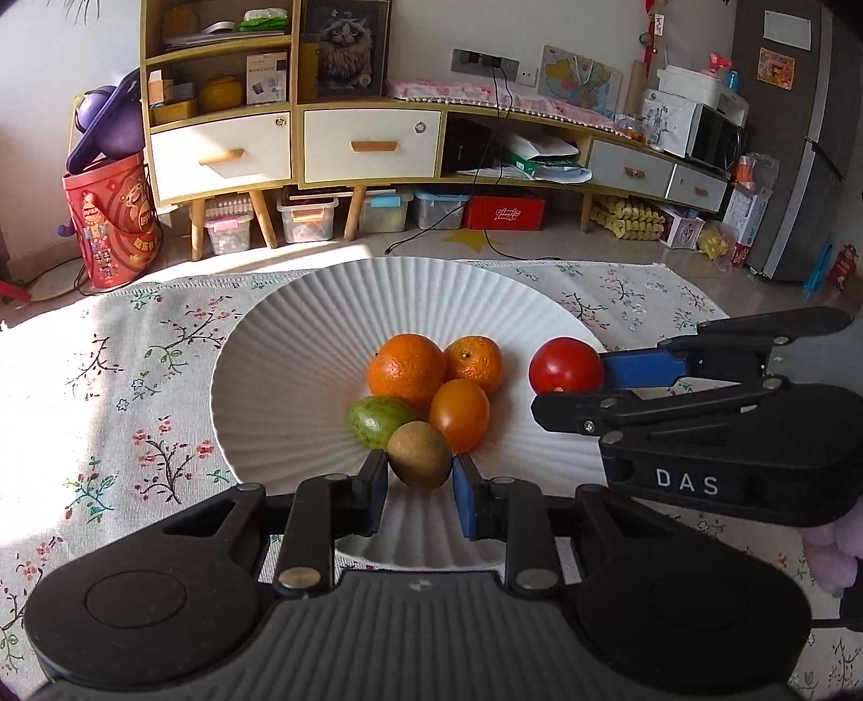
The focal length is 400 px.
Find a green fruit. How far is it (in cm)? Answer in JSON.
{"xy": [376, 417], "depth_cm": 18.1}
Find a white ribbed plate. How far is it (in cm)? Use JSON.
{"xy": [289, 376], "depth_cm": 20.3}
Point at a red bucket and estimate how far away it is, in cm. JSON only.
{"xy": [115, 222], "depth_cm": 78.2}
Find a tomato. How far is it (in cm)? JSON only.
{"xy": [564, 363], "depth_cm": 16.9}
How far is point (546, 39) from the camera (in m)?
1.026
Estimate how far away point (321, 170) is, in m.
0.924
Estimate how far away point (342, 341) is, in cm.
23.5
